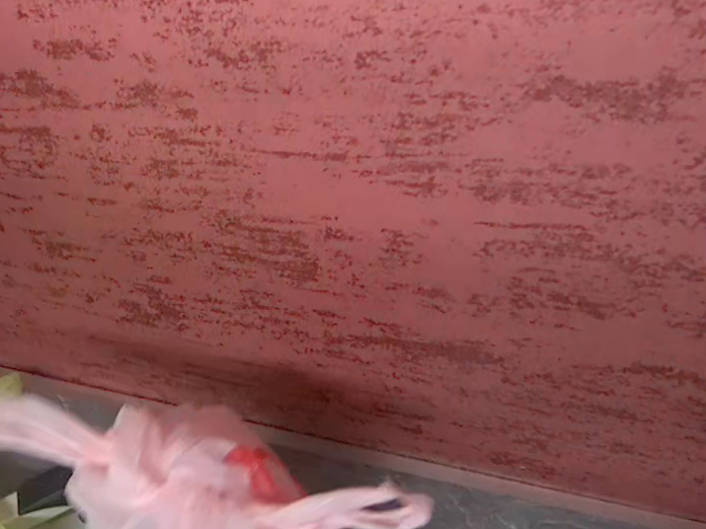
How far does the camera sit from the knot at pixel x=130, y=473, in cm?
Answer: 34.7 cm
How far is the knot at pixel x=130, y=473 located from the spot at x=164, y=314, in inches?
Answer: 8.7 in
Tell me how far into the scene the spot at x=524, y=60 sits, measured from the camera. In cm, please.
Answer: 35.6 cm
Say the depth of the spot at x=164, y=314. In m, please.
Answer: 0.553 m
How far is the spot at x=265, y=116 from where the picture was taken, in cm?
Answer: 40.4 cm
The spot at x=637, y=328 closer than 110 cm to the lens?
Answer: yep
